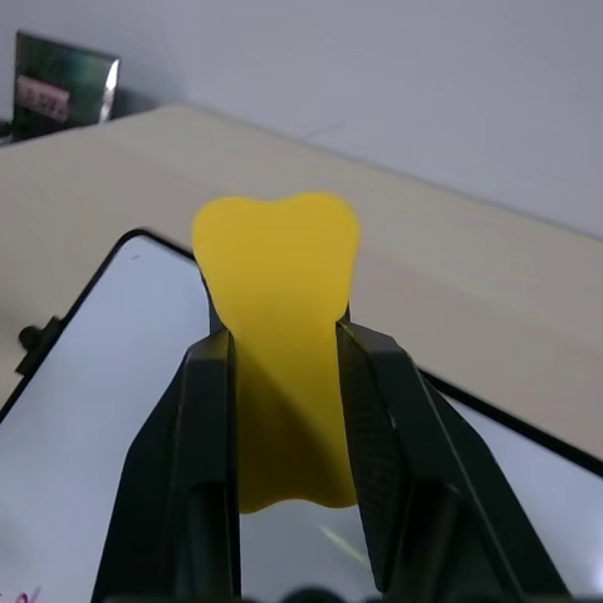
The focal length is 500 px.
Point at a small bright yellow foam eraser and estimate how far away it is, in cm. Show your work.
Location: (275, 260)
Edge pixels: (273, 201), (290, 498)
Size in pixels = √((290 − 273)² + (498 − 201)²) = 297 px
True size ≈ 6.0 cm
Distance from the camera = focal length × true size / size in pixels = 500 × 6.0 / 297 = 10.1 cm
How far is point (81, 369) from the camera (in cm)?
23.2
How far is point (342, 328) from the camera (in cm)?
9.6
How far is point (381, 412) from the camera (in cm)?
7.0
